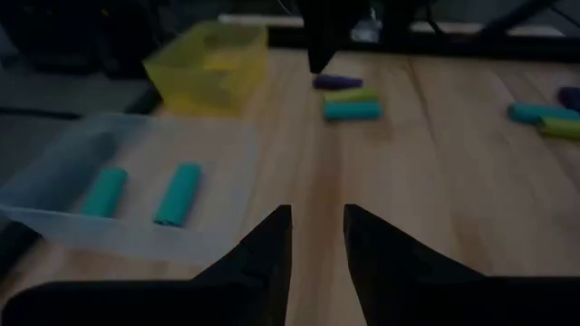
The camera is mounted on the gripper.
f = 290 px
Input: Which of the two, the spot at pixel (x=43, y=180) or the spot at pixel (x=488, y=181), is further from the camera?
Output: The spot at pixel (x=488, y=181).
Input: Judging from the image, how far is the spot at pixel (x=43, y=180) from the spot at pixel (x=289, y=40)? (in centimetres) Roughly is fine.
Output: Around 46 centimetres.
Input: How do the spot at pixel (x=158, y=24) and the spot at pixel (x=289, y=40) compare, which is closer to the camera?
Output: The spot at pixel (x=289, y=40).
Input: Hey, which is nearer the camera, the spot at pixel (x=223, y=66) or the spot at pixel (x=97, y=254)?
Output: The spot at pixel (x=97, y=254).
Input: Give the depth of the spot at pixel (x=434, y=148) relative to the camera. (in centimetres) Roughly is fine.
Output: Around 36 centimetres.
